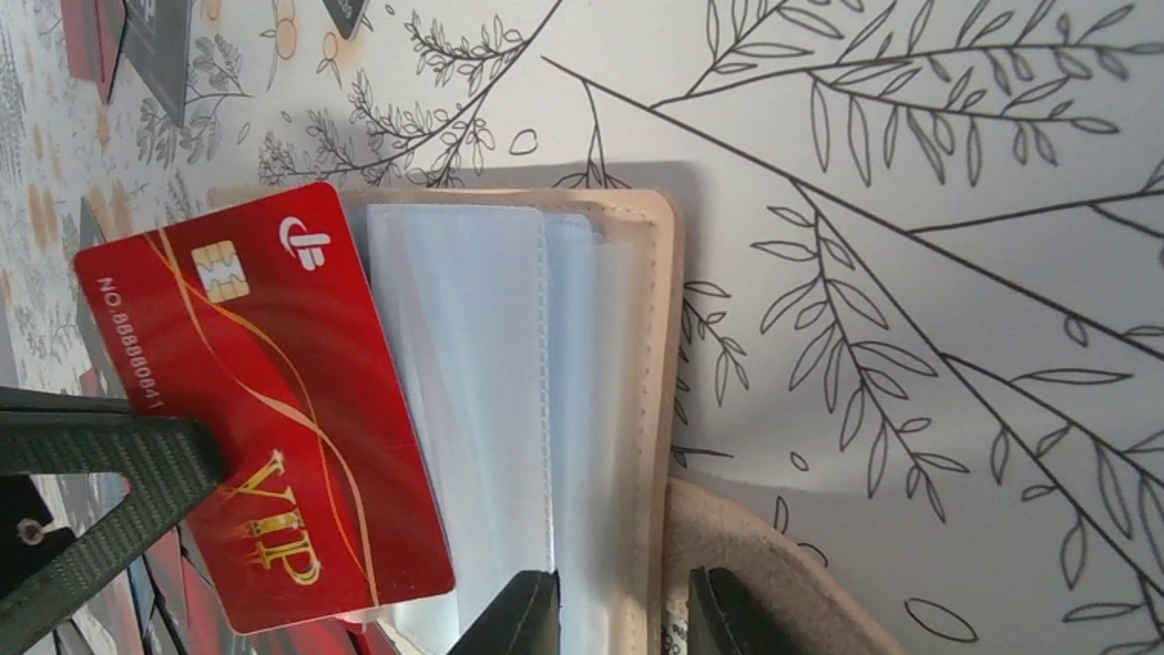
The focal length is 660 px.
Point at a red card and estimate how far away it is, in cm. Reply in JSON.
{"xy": [240, 327], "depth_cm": 12.9}
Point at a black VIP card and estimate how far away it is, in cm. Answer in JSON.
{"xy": [144, 42], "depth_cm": 22.3}
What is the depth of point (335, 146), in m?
0.150
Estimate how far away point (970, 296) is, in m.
0.069
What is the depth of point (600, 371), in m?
0.097
